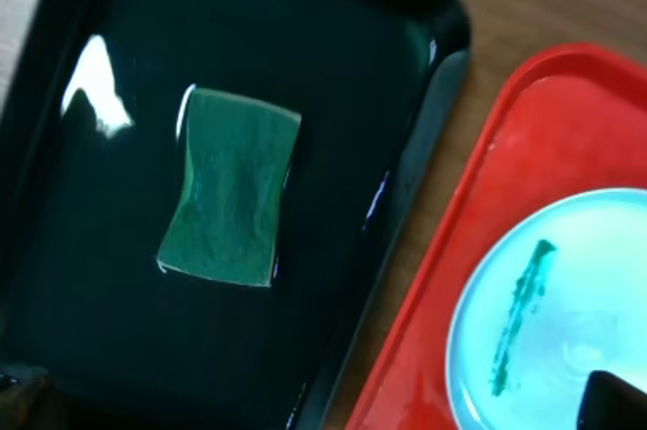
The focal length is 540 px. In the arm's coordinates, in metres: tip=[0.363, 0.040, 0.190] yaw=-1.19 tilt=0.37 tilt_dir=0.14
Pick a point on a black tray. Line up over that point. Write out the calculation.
Black tray: pixel (235, 7)
Spot straight below the gripper: (288, 239)
Offset right in the picture ≈ -0.027 m
Offset up in the picture ≈ 0.120 m
Picture right, in the arm's axes = (cos(yaw), sin(yaw)) = (cos(-1.19), sin(-1.19)) = (0.372, -0.928)
Picture up, in the arm's axes = (-sin(yaw), cos(yaw)) = (0.928, 0.372)
Move = offset right × picture right + offset up × picture up = -0.027 × (0.372, -0.928) + 0.120 × (0.928, 0.372) = (0.101, 0.070) m
Target = tip + move = (0.363, 0.040) + (0.101, 0.070) = (0.464, 0.110) m
Length of the move = √(0.101² + 0.070²) = 0.123 m
Lined up already (within 0.02 m)? 0.123 ≥ 0.02, so no
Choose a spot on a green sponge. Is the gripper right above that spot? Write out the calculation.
Green sponge: pixel (217, 245)
Spot straight below the gripper: (288, 239)
Offset right in the picture ≈ -0.035 m
Offset up in the picture ≈ 0.001 m
Picture right, in the arm's axes = (cos(yaw), sin(yaw)) = (cos(-1.19), sin(-1.19)) = (0.372, -0.928)
Picture up, in the arm's axes = (-sin(yaw), cos(yaw)) = (0.928, 0.372)
Move = offset right × picture right + offset up × picture up = -0.035 × (0.372, -0.928) + 0.001 × (0.928, 0.372) = (-0.012, 0.033) m
Target = tip + move = (0.363, 0.040) + (-0.012, 0.033) = (0.351, 0.073) m
Length of the move = √((-0.012)² + 0.033²) = 0.035 m
Lined up (within 0.02 m)? 0.035 ≥ 0.02, so no
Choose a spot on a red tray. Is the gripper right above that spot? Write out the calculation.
Red tray: pixel (596, 127)
Spot straight below the gripper: (288, 239)
Offset right in the picture ≈ 0.172 m
Offset up in the picture ≈ 0.063 m
Picture right, in the arm's axes = (cos(yaw), sin(yaw)) = (cos(-1.19), sin(-1.19)) = (0.372, -0.928)
Picture up, in the arm's axes = (-sin(yaw), cos(yaw)) = (0.928, 0.372)
Move = offset right × picture right + offset up × picture up = 0.172 × (0.372, -0.928) + 0.063 × (0.928, 0.372) = (0.122, -0.136) m
Target = tip + move = (0.363, 0.040) + (0.122, -0.136) = (0.485, -0.096) m
Length of the move = √(0.122² + (-0.136)²) = 0.183 m
Lined up (within 0.02 m)? 0.183 ≥ 0.02, so no
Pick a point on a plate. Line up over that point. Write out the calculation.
Plate: pixel (611, 290)
Spot straight below the gripper: (288, 239)
Offset right in the picture ≈ 0.187 m
Offset up in the picture ≈ -0.032 m
Picture right, in the arm's axes = (cos(yaw), sin(yaw)) = (cos(-1.19), sin(-1.19)) = (0.372, -0.928)
Picture up, in the arm's axes = (-sin(yaw), cos(yaw)) = (0.928, 0.372)
Move = offset right × picture right + offset up × picture up = 0.187 × (0.372, -0.928) + (-0.032) × (0.928, 0.372) = (0.040, -0.185) m
Target = tip + move = (0.363, 0.040) + (0.040, -0.185) = (0.403, -0.145) m
Length of the move = √(0.040² + (-0.185)²) = 0.189 m
Lined up already (within 0.02 m)? 0.189 ≥ 0.02, so no
